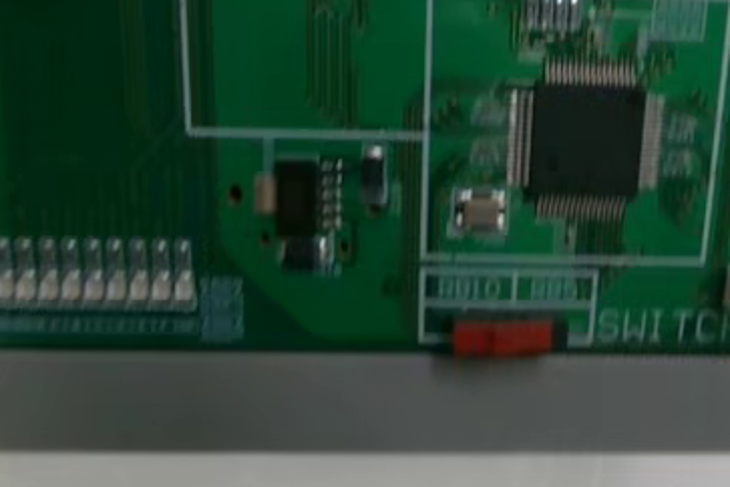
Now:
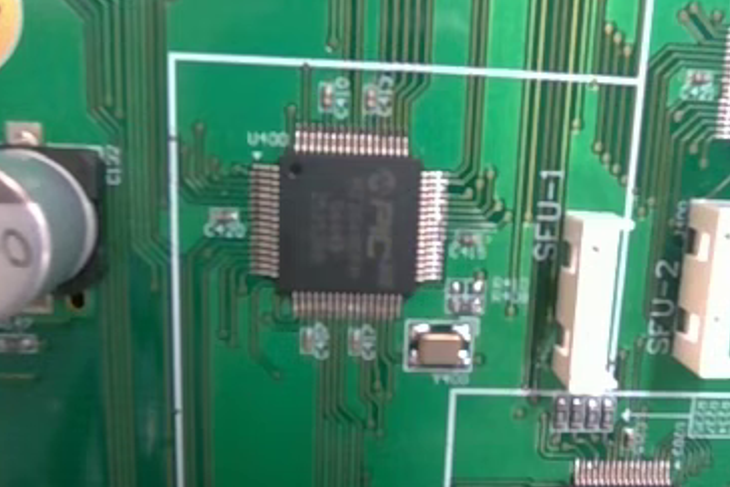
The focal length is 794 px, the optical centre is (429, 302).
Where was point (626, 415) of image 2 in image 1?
[591, 13]
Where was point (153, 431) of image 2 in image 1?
[161, 23]
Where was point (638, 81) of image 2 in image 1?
out of view
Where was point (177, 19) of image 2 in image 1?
out of view
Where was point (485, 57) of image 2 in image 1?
out of view
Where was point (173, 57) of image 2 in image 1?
out of view
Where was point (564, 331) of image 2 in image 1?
out of view
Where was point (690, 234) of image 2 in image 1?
out of view
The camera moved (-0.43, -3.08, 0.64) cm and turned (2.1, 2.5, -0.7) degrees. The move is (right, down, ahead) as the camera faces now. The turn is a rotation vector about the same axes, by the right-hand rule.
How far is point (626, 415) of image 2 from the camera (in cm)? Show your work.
Match in image 1: (591, 13)
Lens distortion: small
Corrected for the turn = (591, 13) rotated by (-2.1, -2.5, 0.7) degrees = (557, 49)
Parallax in y = 49 - 415 = -366 px
Pixels from centre = 49 - 302 = -253 px
Depth = (focal length * move down - pixels from centre * move ahead) / parallax = (794 * (-3.08) - (-253) * 0.64) / (-366) = (-2445.52 - (-161.92)) / (-366) = -2283.6 / (-366) = 6.2 cm
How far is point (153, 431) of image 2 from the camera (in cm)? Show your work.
Match in image 1: (161, 23)
Lens distortion: small
Corrected for the turn = (161, 23) rotated by (-2.1, -2.5, 0.7) degrees = (129, 48)
Parallax in y = 48 - 431 = -383 px
Pixels from centre = 48 - 302 = -254 px
Depth = (focal length * move down - pixels from centre * move ahead) / parallax = (794 * (-3.08) - (-254) * 0.64) / (-383) = (-2445.52 - (-162.56)) / (-383) = -2282.96 / (-383) = 6.0 cm
